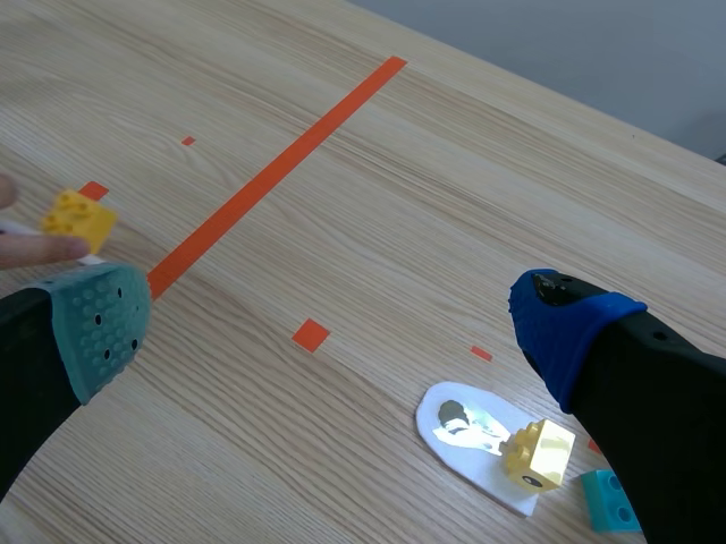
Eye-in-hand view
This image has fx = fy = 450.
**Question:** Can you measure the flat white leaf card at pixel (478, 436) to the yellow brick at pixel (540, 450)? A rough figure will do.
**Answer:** Roughly 4cm in a straight line.

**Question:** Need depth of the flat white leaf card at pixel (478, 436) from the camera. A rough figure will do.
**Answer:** Approximately 28cm.

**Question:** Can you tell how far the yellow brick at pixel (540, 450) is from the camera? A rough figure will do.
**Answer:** It's about 25cm away.

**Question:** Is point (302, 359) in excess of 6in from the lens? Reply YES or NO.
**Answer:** YES

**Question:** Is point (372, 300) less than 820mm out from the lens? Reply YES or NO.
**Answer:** YES

